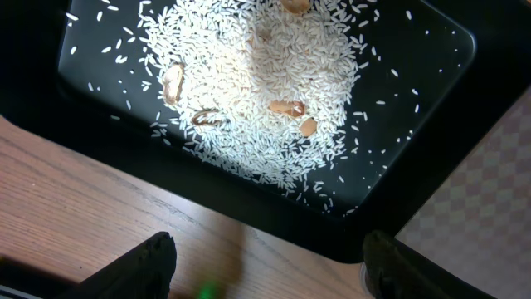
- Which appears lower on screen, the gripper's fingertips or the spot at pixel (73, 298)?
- the spot at pixel (73, 298)
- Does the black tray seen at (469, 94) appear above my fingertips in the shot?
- yes
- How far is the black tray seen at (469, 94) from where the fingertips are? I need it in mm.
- about 173 millimeters
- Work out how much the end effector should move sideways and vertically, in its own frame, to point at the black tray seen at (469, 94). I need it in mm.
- 135 millimeters right, 27 millimeters up
